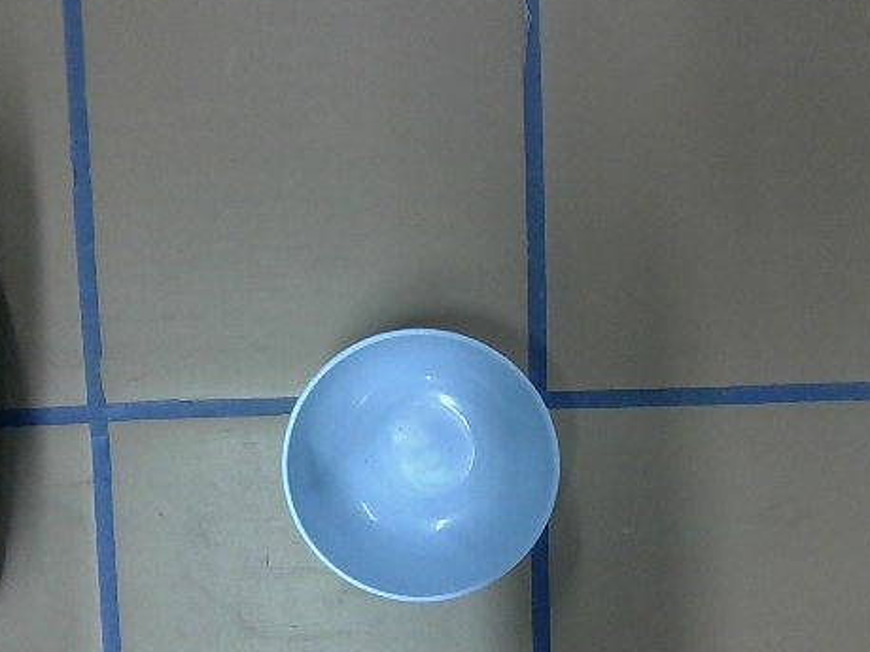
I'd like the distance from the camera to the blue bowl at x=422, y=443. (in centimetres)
48.0
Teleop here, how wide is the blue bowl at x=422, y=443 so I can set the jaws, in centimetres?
13.6
